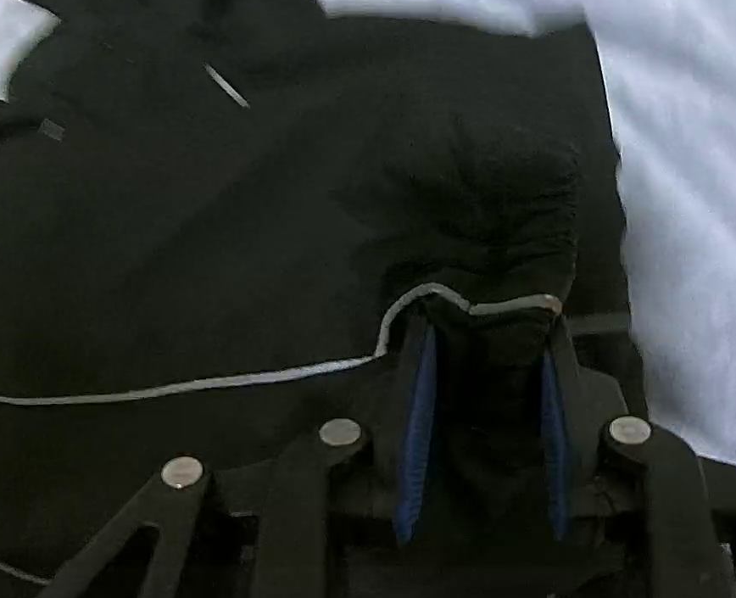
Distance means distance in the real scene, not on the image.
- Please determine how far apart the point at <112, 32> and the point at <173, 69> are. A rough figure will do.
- The vector from the point at <112, 32> to the point at <173, 69> has a length of 9 centimetres.
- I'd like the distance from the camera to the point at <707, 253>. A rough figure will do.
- The distance from the camera to the point at <707, 253> is 19 centimetres.
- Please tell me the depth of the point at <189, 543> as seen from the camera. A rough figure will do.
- The point at <189, 543> lies at roughly 7 centimetres from the camera.
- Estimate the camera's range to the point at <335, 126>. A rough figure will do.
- The point at <335, 126> appears at a camera distance of 23 centimetres.
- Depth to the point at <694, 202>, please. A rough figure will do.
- In camera coordinates, the point at <694, 202> has a depth of 20 centimetres.
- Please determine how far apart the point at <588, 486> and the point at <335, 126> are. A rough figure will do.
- The point at <588, 486> and the point at <335, 126> sit about 20 centimetres from each other.
